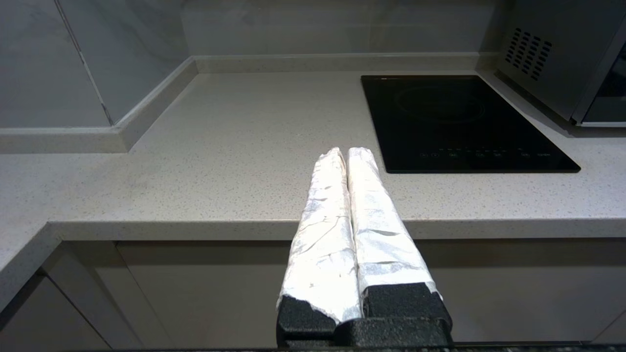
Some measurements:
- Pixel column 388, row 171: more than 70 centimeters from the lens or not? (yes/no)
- No
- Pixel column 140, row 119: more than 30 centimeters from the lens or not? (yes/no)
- Yes
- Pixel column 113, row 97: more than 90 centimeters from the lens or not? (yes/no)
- No
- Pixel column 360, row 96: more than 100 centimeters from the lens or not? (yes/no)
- No
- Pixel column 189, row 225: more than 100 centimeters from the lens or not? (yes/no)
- No
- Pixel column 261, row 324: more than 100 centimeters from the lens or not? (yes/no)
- No
